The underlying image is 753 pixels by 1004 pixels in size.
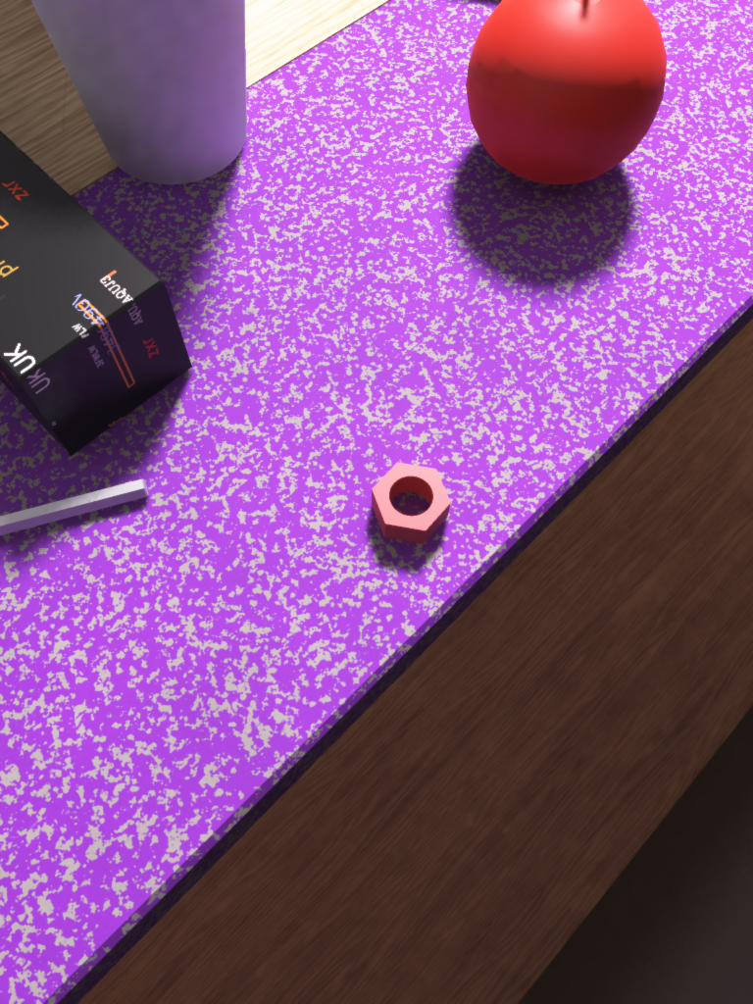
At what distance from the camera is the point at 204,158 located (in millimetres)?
280

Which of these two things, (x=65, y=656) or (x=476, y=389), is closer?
(x=65, y=656)

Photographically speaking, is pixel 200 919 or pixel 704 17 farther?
pixel 200 919

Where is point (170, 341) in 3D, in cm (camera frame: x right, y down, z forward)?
(-6.0, -4.6, 23.8)

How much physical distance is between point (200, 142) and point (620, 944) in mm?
644

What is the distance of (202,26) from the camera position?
236 mm

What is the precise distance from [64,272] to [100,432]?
0.05 metres

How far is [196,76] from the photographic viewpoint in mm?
250

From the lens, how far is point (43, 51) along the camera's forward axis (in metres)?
0.32

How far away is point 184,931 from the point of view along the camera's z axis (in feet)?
2.56

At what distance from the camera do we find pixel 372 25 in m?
0.33

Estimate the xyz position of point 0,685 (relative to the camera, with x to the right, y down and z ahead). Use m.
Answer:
(-0.098, 0.048, 0.215)

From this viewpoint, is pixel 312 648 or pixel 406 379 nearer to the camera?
pixel 312 648

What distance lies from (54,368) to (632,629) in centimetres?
81.1

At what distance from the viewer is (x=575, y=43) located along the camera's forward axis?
9.47 inches

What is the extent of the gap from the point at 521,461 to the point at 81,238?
13.8 cm

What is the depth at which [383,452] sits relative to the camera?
245 mm
